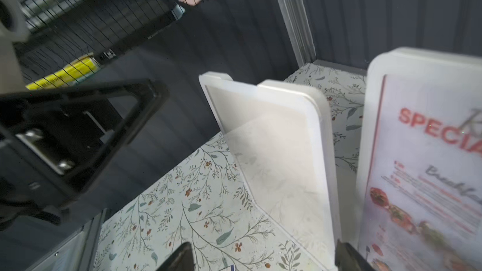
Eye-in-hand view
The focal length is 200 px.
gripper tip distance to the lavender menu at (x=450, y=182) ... 9.5 centimeters
